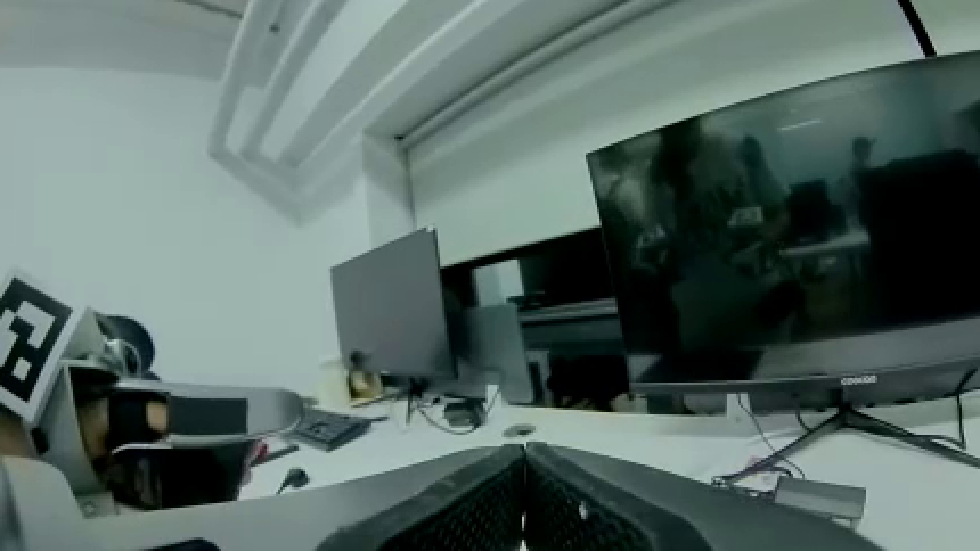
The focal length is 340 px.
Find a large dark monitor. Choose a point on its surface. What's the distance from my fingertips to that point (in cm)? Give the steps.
Where the fingertips would meet: pixel (503, 444), depth ≈ 10.7 cm
Large dark monitor: pixel (384, 292), depth ≈ 89.6 cm
Ahead = object depth - fingertip depth = 89.6 - 10.7 = 78.9 cm
Right of the fingertips ≈ -37.7 cm
Down from the fingertips ≈ -2.8 cm
Distance = sqrt(ahead^2 + right^2 + down^2) = sqrt(78.9^2 + (-37.7)^2 + (-2.8)^2) = 87.5 cm
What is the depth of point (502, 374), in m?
0.795
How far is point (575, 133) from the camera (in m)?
0.922
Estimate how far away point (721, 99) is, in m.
0.686
